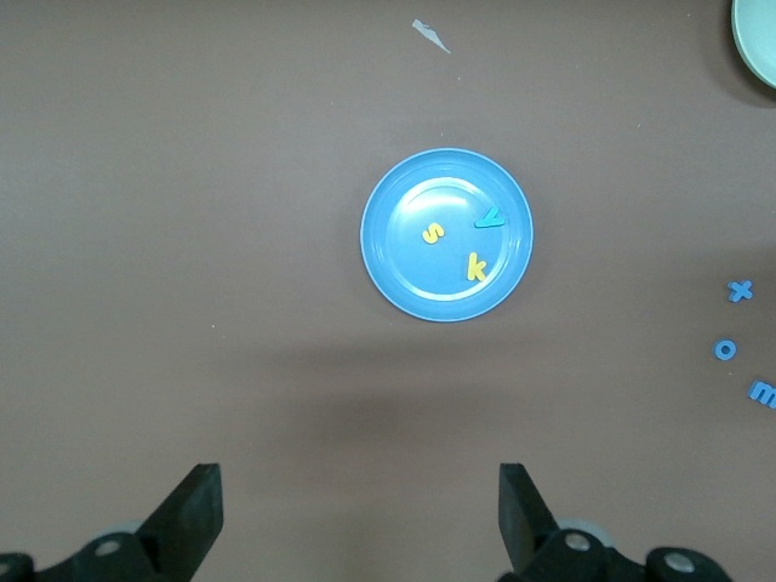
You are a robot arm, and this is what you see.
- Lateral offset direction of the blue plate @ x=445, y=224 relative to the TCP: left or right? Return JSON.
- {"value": "right"}
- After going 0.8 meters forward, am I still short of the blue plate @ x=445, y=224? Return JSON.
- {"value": false}
